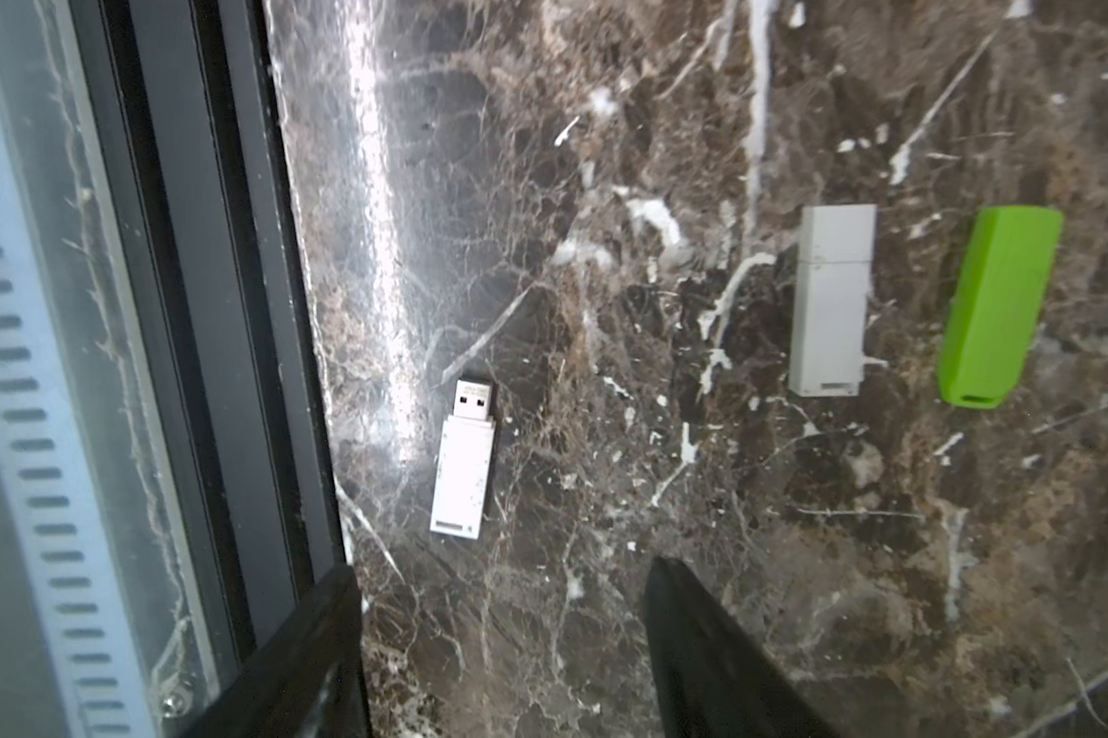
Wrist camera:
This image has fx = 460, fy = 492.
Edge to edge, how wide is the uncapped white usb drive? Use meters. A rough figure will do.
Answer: 0.02 m
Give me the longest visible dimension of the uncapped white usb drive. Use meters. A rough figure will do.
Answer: 0.06 m
